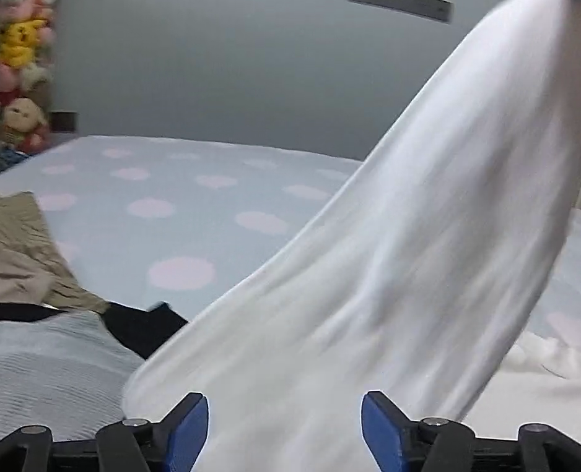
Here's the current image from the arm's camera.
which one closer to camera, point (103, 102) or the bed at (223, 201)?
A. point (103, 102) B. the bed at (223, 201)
B.
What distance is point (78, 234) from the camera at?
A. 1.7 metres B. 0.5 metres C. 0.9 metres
B.
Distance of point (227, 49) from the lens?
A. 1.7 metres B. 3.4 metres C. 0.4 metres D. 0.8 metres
A.
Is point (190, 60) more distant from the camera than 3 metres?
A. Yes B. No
B.
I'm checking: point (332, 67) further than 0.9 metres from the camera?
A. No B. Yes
B.
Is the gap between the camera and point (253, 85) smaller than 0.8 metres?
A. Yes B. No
B.
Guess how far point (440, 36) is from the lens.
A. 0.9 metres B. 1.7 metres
B.
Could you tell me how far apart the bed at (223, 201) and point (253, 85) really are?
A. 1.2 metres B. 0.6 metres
A.
